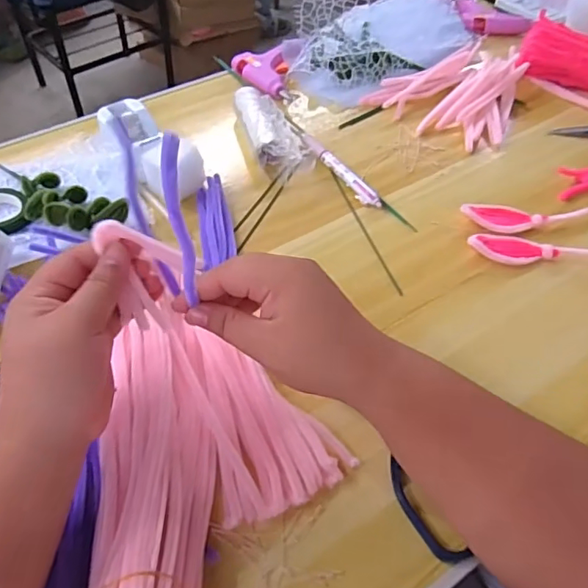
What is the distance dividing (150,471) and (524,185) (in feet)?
1.473

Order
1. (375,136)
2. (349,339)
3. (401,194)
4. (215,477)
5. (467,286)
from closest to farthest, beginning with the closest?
(349,339) < (215,477) < (467,286) < (401,194) < (375,136)

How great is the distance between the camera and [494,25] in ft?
2.467

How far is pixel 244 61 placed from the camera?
2.211ft

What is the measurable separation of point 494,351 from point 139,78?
197.2 cm

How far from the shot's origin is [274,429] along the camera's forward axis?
0.374m

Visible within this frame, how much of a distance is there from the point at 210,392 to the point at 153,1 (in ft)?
5.505

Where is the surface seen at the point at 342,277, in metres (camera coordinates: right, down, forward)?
(0.042, -0.016, 0.479)

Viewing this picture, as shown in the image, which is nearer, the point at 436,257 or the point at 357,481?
the point at 357,481

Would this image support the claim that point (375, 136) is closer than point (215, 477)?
No

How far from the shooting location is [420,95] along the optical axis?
0.641 meters

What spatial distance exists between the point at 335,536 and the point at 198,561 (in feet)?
0.282

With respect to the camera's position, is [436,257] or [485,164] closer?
[436,257]

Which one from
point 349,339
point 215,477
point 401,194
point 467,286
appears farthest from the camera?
point 401,194

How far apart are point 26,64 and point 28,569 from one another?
7.277 feet

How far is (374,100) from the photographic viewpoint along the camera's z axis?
2.122ft

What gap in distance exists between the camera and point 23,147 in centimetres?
59.5

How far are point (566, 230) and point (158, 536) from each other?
43.8 centimetres

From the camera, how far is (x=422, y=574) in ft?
1.118

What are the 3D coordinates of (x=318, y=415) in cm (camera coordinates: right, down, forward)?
(1.7, 8.7, 39.9)

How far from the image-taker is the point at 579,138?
0.598m

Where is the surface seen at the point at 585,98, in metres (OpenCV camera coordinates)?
(0.358, -0.242, 0.658)

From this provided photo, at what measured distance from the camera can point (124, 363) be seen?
38.2 cm
